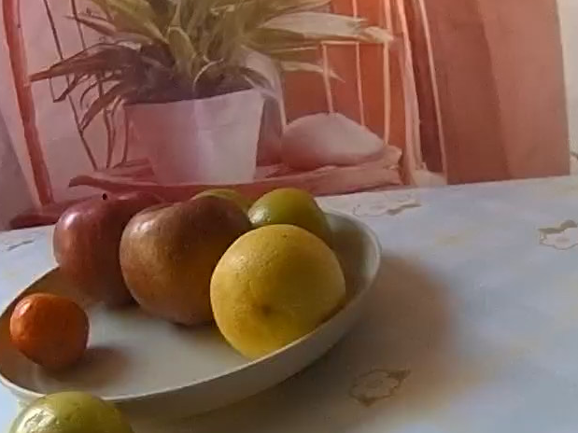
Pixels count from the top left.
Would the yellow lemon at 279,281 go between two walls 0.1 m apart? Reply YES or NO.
YES

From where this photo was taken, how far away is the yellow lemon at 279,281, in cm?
27.5

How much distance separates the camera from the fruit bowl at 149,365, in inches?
12.3

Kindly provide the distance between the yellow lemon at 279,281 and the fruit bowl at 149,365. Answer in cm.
8.4

